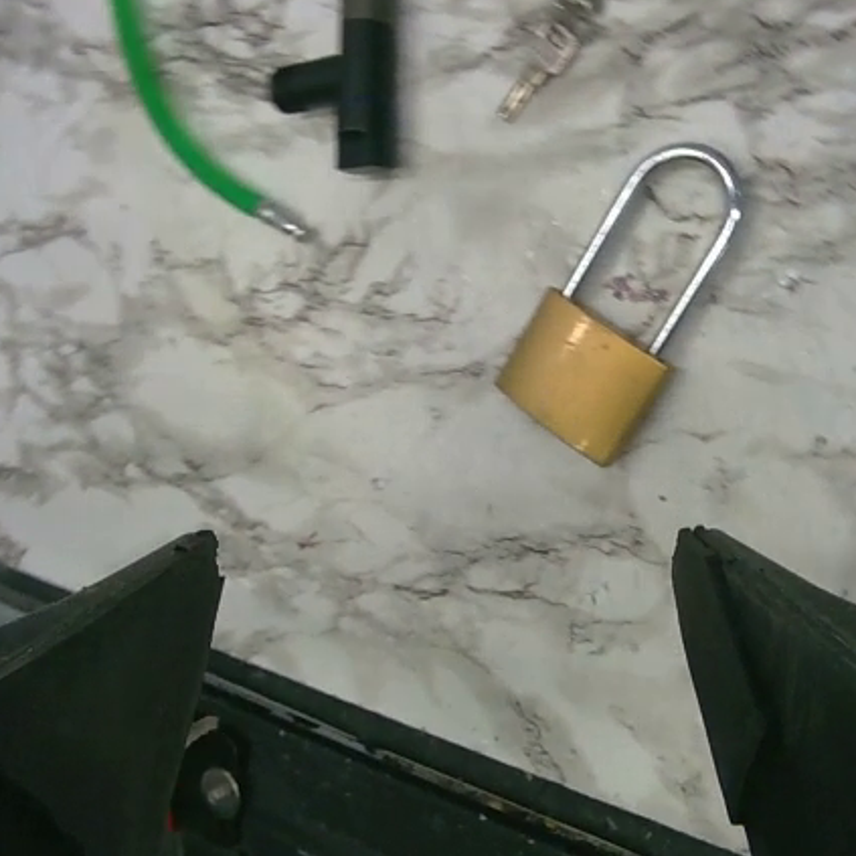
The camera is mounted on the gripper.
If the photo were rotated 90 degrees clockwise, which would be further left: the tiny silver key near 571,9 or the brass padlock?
the brass padlock
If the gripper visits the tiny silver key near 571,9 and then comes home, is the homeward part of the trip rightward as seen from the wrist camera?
no
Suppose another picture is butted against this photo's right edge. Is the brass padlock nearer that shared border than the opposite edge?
yes
